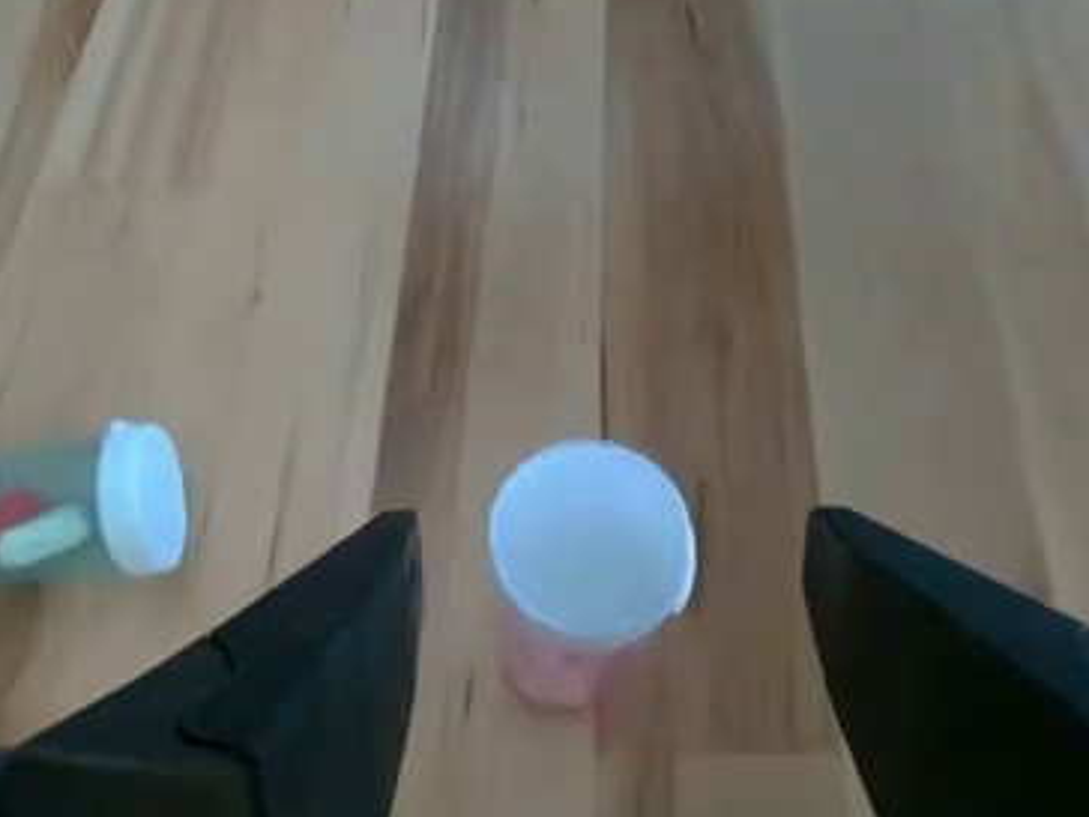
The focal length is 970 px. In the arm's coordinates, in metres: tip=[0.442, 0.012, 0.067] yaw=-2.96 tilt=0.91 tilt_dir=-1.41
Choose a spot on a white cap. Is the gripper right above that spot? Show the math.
White cap: at (142, 480)
Where the gripper would land: (619, 587)
Error right in the image ≈ -0.078 m
Error up in the image ≈ 0.032 m
Image right, in the arm's axes = (cos(yaw), sin(yaw)) = (cos(-2.96), sin(-2.96)) = (-0.984, -0.181)
Image up, in the arm's axes = (-sin(yaw), cos(yaw)) = (0.181, -0.984)
Move = error right * image right + error up * image up = -0.078 * (-0.984, -0.181) + 0.032 * (0.181, -0.984) = (0.083, -0.017) m
Goal = tip + move = (0.442, 0.012) + (0.083, -0.017) = (0.525, -0.005) m
Length of the move = sqrt(0.083^2 + (-0.017)^2) = 0.085 m
Lined up (within 0.02 m)? 0.085 >= 0.02, so no
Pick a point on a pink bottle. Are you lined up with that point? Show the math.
Pink bottle: at (593, 543)
Where the gripper would land: (619, 587)
Error right in the image ≈ -0.003 m
Error up in the image ≈ 0.006 m
Image right, in the arm's axes = (cos(yaw), sin(yaw)) = (cos(-2.96), sin(-2.96)) = (-0.984, -0.181)
Image up, in the arm's axes = (-sin(yaw), cos(yaw)) = (0.181, -0.984)
Move = error right * image right + error up * image up = -0.003 * (-0.984, -0.181) + 0.006 * (0.181, -0.984) = (0.004, -0.005) m
Goal = tip + move = (0.442, 0.012) + (0.004, -0.005) = (0.446, 0.007) m
Length of the move = sqrt(0.004^2 + (-0.005)^2) = 0.006 m
Lined up (within 0.02 m)? 0.006 < 0.02, so yes
